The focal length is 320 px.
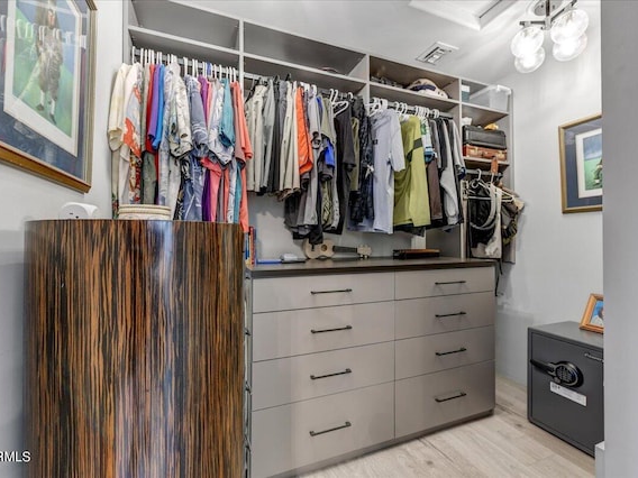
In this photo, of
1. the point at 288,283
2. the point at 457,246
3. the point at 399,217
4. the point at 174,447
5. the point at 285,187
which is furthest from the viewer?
the point at 457,246

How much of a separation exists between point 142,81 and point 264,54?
2.85ft

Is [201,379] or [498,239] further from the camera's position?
[498,239]

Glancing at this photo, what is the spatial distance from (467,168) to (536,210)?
22.6 inches

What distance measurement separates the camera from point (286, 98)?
1.72 m

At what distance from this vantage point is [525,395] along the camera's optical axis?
7.20 feet

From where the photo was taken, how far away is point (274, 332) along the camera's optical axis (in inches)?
52.1

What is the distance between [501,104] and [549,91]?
0.33 m

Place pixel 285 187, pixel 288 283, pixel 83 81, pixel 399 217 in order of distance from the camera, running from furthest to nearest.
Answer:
pixel 399 217, pixel 285 187, pixel 288 283, pixel 83 81

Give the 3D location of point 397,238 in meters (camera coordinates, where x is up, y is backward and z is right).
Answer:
(0.00, -2.37, 0.58)

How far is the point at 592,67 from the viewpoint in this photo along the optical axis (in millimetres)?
2041

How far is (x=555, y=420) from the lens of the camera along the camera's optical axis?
67.9 inches

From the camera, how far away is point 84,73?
3.03 ft

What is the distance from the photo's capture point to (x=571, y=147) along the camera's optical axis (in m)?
2.15

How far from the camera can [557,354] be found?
173 centimetres

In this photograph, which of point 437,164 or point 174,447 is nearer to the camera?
point 174,447

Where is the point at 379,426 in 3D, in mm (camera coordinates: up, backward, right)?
(-913, -1542, 289)

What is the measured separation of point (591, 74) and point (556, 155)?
503 mm

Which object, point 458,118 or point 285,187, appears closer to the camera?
point 285,187

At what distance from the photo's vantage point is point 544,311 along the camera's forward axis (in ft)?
7.60

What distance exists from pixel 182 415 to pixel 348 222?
157 cm

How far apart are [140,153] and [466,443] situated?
2.15 m

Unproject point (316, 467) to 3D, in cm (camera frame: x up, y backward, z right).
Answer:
(-104, -143, -2)
